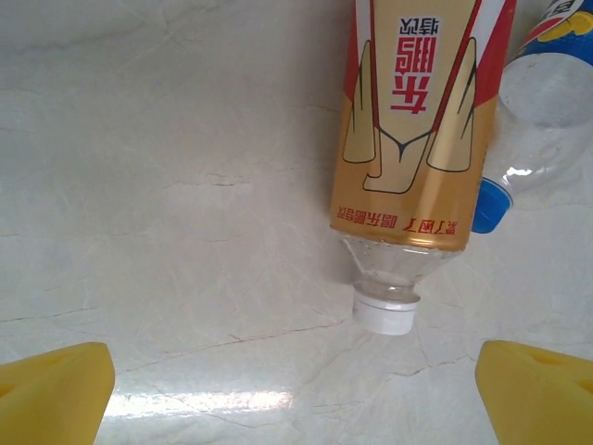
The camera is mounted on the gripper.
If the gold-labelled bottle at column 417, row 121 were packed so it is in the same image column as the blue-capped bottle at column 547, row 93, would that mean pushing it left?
No.
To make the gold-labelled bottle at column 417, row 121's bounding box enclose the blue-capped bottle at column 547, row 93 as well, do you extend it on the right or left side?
Right.
